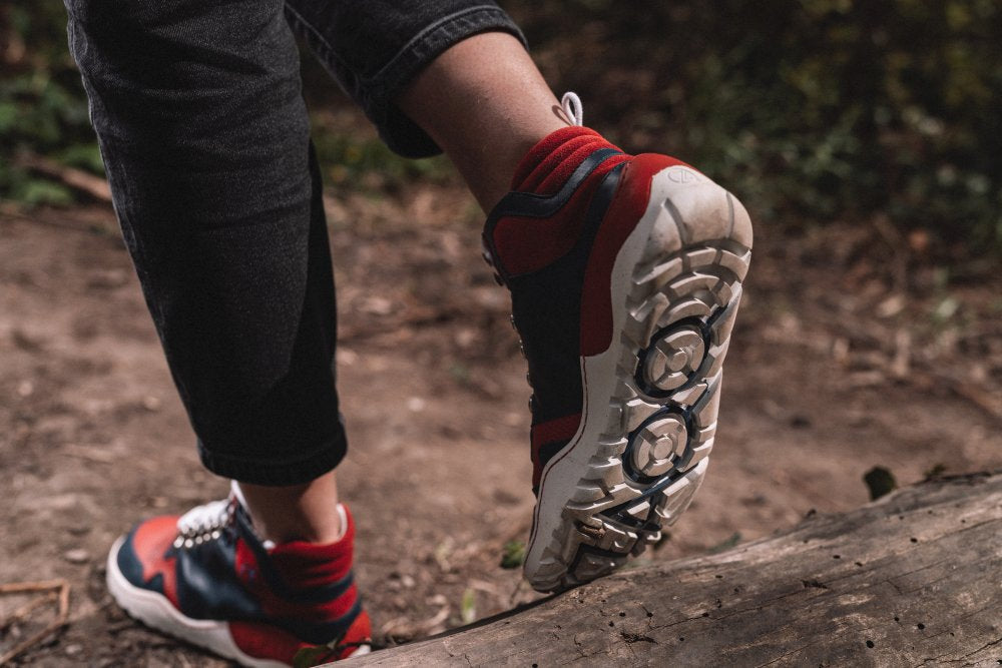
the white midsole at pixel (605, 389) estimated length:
24.1 cm
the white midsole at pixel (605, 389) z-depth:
73.4 cm
